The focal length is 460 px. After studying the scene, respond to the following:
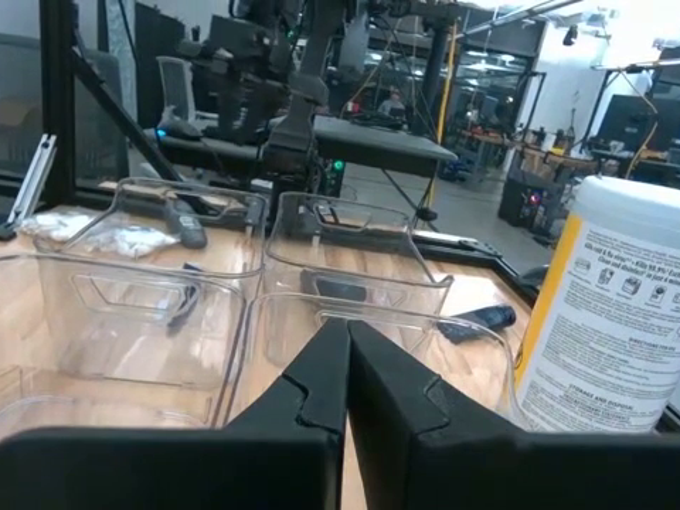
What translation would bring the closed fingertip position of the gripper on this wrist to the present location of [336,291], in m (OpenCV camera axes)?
(-0.007, 0.007, 0.222)

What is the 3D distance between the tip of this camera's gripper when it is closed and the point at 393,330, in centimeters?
22.2

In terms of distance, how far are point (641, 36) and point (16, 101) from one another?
227.97 inches

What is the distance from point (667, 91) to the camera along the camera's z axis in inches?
198.39

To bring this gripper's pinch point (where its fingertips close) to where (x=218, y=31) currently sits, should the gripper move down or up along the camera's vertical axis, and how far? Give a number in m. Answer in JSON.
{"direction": "up", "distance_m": 0.261}

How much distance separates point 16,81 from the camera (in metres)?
1.40

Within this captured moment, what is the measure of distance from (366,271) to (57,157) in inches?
19.59

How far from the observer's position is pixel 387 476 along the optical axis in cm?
7.0

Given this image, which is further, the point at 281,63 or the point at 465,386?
the point at 281,63

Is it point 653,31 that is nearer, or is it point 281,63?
point 281,63

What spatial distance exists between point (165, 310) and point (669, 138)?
584.5 cm

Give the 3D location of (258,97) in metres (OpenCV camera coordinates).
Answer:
(-0.097, -0.187, 0.538)

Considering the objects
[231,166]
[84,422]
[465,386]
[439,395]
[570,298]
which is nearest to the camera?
[439,395]

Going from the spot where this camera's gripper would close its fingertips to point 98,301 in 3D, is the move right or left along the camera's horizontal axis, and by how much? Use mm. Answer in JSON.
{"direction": "left", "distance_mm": 176}

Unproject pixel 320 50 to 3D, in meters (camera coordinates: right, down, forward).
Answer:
(-0.032, -0.323, 0.723)

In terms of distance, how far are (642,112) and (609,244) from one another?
5.30 metres

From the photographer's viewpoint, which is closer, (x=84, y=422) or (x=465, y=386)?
(x=84, y=422)

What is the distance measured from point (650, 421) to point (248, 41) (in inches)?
19.77

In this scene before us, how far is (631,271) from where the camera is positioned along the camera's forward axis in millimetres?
310

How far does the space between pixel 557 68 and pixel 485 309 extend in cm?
554.6

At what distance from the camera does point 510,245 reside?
14.218 ft

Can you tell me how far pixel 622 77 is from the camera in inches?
199.33

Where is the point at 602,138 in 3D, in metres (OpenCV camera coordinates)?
(2.617, -1.170, 4.747)

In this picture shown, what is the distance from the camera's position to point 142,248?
1.855 feet

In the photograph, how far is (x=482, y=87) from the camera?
531.4 centimetres

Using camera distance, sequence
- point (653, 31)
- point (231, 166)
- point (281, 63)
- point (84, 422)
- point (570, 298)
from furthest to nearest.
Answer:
1. point (653, 31)
2. point (231, 166)
3. point (281, 63)
4. point (570, 298)
5. point (84, 422)

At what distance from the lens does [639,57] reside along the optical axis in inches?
198.70
